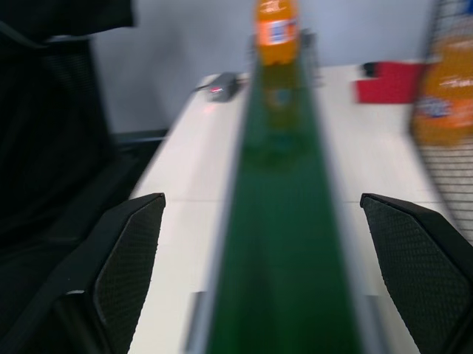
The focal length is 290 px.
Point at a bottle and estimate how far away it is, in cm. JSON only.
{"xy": [276, 15], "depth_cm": 39.2}
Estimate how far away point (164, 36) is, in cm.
81.8
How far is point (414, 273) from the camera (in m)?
0.07
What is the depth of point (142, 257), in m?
0.08
